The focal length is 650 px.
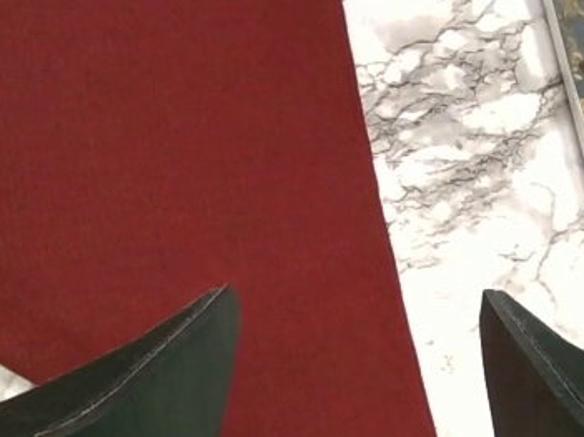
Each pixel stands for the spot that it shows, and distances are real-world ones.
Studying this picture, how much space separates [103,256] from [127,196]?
32 mm

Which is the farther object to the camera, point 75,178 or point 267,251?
point 267,251

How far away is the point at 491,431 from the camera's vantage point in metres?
0.40

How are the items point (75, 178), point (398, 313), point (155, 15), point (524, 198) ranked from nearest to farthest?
point (75, 178)
point (155, 15)
point (398, 313)
point (524, 198)

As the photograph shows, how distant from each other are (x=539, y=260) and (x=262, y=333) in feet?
0.68

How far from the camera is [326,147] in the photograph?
38.2 cm

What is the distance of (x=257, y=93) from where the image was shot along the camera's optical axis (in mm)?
370

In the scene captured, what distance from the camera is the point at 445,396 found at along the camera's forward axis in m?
0.39

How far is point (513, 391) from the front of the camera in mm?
108

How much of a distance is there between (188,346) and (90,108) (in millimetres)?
247

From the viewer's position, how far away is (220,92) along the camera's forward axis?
0.36 metres

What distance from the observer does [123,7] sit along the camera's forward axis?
1.144 ft

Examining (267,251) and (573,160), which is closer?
(267,251)

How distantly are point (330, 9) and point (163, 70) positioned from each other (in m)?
0.11

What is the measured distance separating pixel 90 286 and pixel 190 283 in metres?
0.05

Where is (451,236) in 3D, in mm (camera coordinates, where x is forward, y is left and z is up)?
(411, -103, -12)

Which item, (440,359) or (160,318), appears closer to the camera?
(160,318)

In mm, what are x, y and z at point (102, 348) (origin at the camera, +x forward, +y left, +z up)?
(323, 89, -62)

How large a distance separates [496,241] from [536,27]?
0.17m

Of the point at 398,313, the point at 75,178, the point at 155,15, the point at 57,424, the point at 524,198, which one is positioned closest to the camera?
the point at 57,424

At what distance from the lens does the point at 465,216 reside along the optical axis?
0.42m

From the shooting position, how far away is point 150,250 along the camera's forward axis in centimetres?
33.8

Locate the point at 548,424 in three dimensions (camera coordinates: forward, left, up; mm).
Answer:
(85, -35, -28)
